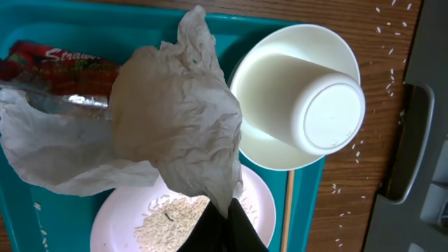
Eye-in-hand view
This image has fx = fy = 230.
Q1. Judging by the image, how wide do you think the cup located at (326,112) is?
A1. 57 mm.

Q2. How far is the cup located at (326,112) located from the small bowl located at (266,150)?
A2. 62 mm.

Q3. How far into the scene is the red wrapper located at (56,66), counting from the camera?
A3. 149 mm.

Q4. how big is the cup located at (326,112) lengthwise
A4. 90 mm.

